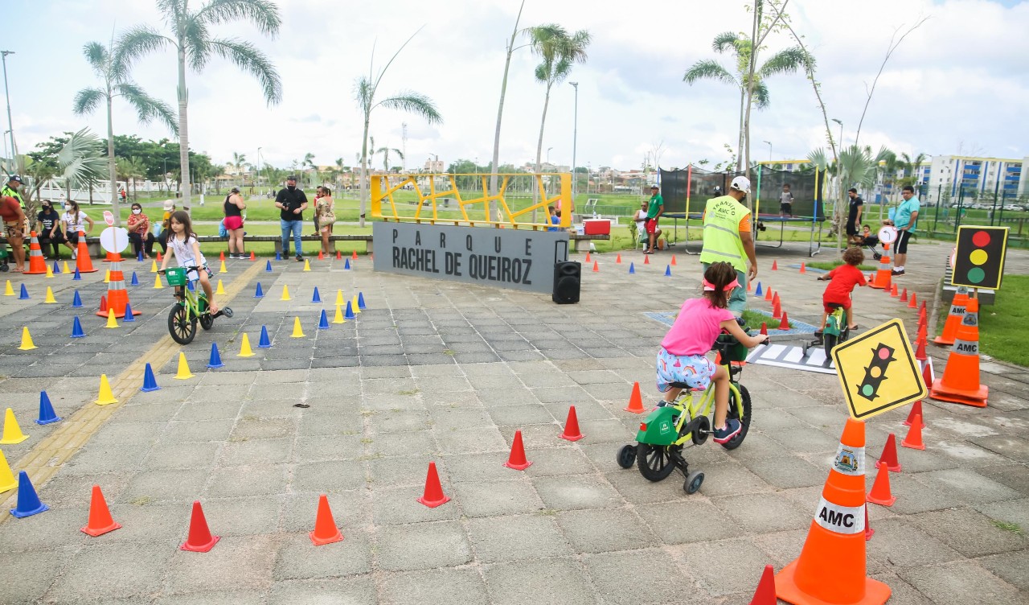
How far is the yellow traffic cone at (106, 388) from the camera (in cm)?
578.5
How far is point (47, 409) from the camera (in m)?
5.309
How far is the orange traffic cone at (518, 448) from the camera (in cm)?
459.8
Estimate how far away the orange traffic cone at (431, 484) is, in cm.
404.7
